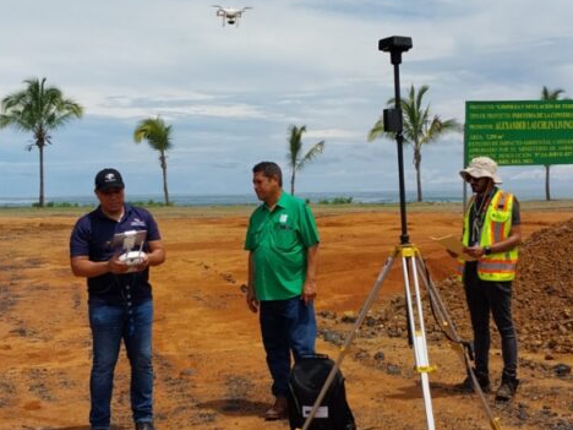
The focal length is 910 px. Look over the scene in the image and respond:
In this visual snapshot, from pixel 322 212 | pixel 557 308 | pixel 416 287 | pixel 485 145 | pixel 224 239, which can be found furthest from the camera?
pixel 322 212

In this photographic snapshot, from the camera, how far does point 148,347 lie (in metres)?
5.68

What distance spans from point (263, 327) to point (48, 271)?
10.5m

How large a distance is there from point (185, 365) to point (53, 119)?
41122 millimetres

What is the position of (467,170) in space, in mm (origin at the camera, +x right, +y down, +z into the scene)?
(1275, -311, 6361)

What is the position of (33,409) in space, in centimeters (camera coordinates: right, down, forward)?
(-187, 144, 682)

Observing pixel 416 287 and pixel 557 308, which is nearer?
pixel 416 287

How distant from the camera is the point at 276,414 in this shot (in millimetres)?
6235

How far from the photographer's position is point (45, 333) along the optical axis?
10.3m

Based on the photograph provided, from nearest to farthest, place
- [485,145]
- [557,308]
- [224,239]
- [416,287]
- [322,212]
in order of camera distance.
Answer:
[416,287] → [557,308] → [485,145] → [224,239] → [322,212]

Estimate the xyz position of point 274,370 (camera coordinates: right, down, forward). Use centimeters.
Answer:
(-8, 106, 620)

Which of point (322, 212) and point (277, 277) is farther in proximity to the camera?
point (322, 212)

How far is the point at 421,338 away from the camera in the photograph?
16.9 ft

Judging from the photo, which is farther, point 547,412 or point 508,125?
point 508,125

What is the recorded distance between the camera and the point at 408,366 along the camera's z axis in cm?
802

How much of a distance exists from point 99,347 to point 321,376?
4.51ft

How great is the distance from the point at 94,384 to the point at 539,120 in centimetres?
1088

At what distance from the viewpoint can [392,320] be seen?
1008 centimetres

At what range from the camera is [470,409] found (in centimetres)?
635

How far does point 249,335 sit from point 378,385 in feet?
9.58

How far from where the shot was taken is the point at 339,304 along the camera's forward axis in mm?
11902

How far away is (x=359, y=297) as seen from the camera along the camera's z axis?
12249 millimetres

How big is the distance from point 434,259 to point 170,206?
108 ft
